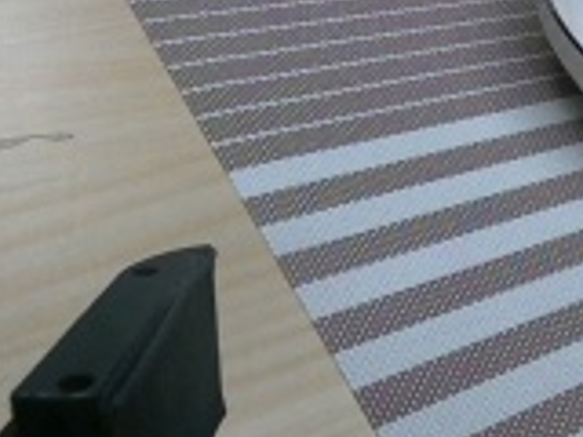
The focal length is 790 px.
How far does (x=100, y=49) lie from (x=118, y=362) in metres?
0.214

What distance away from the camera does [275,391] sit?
0.638 feet

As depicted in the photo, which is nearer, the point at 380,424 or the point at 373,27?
the point at 380,424

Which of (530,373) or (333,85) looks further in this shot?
(333,85)

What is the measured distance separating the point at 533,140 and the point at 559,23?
0.134 ft

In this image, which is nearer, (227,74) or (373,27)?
(227,74)

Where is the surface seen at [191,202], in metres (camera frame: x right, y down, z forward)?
(-0.028, -0.004, 0.232)

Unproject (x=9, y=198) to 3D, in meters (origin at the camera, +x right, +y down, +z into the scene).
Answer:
(-0.075, -0.005, 0.224)

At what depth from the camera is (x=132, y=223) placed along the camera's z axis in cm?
22.4

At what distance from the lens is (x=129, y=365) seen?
0.248ft

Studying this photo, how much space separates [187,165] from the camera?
0.793ft

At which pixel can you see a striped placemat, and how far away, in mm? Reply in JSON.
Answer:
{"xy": [479, 154], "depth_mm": 264}

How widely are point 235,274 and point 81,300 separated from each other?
0.039 m

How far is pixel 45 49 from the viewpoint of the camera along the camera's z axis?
0.880 feet

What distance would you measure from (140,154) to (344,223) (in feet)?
0.209

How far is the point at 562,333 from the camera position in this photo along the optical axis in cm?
21.7

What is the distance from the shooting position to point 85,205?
226 mm

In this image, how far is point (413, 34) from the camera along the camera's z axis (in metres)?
0.307
